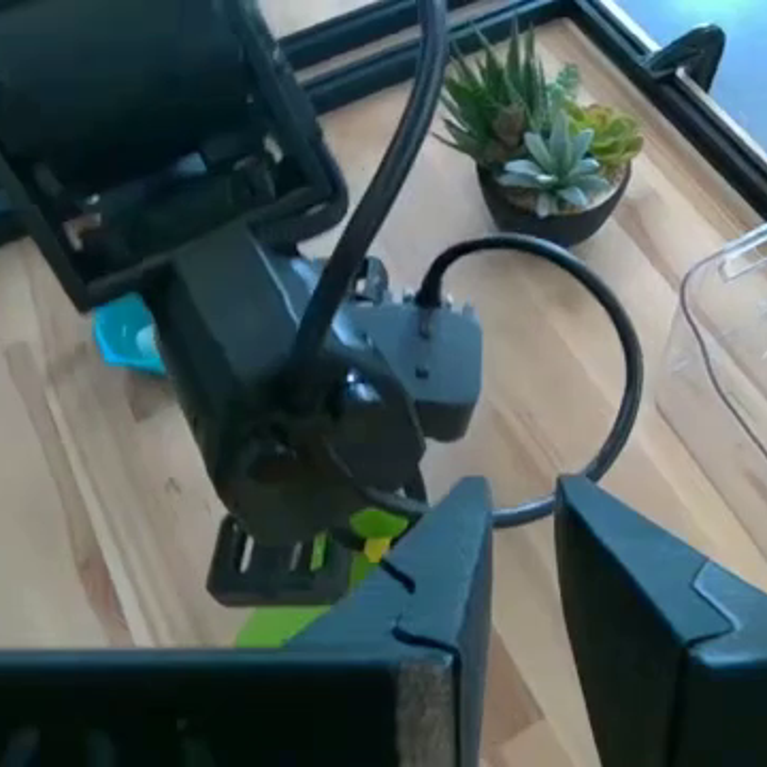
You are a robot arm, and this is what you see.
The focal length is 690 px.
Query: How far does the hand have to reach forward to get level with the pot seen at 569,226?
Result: 36.6 centimetres in the pointing direction.
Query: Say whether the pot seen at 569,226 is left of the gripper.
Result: no
